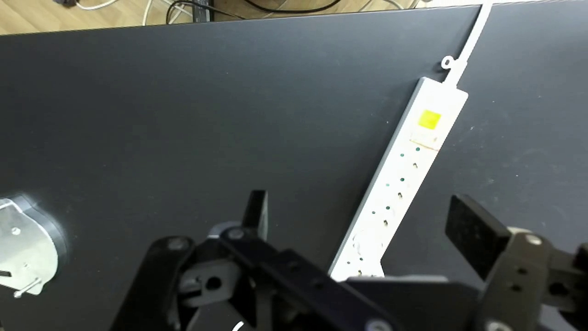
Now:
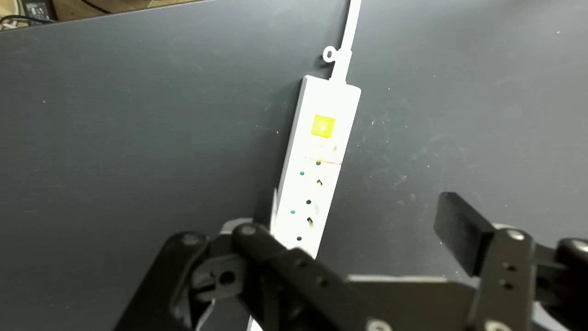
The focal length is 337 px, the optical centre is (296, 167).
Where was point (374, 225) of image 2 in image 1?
hidden
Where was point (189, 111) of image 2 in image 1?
[324, 91]
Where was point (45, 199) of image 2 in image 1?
[211, 136]
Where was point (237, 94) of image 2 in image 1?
[363, 84]
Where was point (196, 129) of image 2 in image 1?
[326, 106]
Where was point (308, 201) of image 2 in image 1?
[401, 179]
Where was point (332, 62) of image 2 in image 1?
[448, 69]
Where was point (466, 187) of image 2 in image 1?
[551, 203]
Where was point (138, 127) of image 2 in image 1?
[285, 96]
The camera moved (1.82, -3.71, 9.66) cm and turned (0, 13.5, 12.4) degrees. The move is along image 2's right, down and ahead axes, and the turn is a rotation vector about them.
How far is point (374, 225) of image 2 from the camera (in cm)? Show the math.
Same point in image 1: hidden, so can't triangulate
Estimated depth ≈ 39.4 cm
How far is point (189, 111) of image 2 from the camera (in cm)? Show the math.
Same point in image 1: (324, 91)
Lens distortion: small
Without the rotation = (324, 91) rotated by (0, -13.5, -12.4) degrees = (227, 94)
Shift in x = 227 − 189 = 38 px
Pixels from centre = 227 − 296 = -69 px
Depth = (focal length × move right − pixels from centre × move ahead) ÷ shift = (337 × 1.82 − (-69) × 9.66) ÷ 38 = (613.34 − (-666.54)) ÷ 38 = 1279.88 ÷ 38 = 33.7 cm
